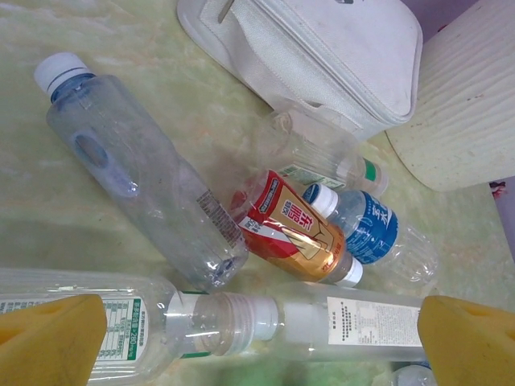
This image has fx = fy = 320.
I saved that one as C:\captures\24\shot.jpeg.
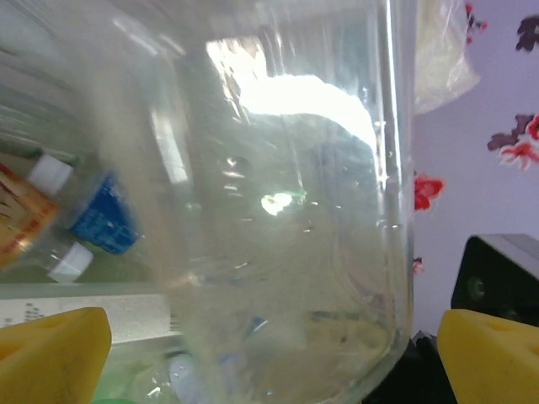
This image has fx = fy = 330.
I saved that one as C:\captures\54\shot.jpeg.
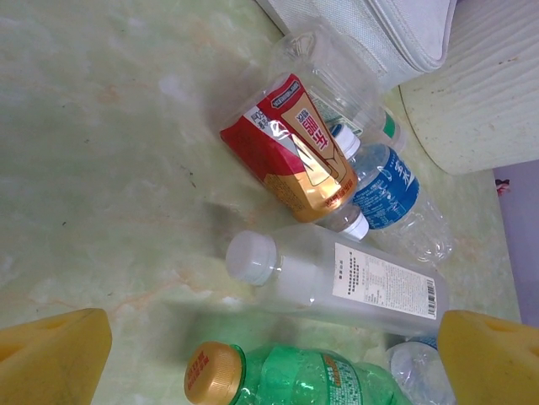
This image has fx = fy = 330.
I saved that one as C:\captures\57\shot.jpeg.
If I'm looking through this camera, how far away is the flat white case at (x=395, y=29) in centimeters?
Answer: approx. 26.5 centimetres
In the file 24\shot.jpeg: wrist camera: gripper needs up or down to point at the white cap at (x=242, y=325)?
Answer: down
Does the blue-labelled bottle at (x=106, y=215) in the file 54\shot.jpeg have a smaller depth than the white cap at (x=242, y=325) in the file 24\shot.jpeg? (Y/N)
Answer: N
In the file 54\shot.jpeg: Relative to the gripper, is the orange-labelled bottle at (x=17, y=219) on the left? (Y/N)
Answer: Y
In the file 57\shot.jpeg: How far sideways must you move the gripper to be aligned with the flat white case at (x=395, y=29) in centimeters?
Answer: right 9.7 centimetres
